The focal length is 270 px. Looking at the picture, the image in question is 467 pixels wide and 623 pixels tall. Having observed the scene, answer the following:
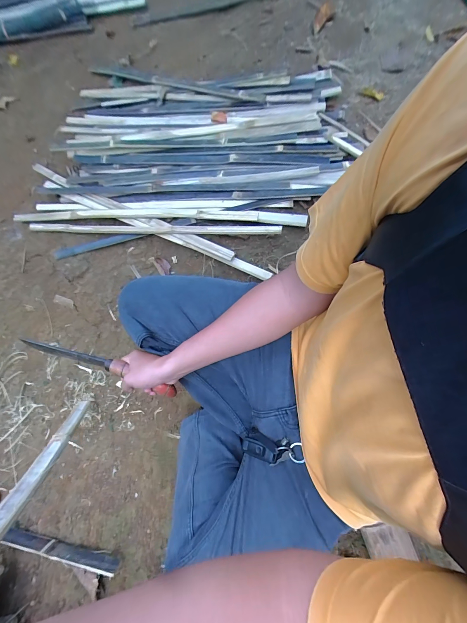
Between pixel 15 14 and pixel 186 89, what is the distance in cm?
142.7

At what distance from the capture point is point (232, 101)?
1.139 metres

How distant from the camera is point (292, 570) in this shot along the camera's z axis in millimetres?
239

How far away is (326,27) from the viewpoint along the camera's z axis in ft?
4.439

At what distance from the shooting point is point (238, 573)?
0.783 feet

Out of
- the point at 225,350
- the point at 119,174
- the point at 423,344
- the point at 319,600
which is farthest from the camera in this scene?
the point at 119,174

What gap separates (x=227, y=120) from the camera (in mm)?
1081

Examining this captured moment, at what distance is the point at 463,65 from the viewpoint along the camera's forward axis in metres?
0.191

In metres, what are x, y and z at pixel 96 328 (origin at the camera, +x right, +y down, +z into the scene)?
(-0.442, 0.063, 0.876)

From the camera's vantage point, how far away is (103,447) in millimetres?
741

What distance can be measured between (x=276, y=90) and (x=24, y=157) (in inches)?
43.00

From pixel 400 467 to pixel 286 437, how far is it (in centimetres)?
26.5

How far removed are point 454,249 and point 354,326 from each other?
104 mm

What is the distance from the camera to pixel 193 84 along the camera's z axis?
1221mm

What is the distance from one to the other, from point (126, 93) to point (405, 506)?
5.703 feet

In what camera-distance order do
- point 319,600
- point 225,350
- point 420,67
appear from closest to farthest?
point 319,600 → point 225,350 → point 420,67

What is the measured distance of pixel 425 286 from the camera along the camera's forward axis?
0.181 m

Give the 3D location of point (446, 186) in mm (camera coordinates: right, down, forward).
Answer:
(144, -82, 193)

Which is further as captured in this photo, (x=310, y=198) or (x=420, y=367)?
(x=310, y=198)

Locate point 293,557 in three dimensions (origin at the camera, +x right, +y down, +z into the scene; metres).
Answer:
(0.061, 0.251, 0.258)

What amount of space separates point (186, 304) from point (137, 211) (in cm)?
61.5

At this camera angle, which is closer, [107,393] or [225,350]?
[225,350]

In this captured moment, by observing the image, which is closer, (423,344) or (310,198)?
(423,344)
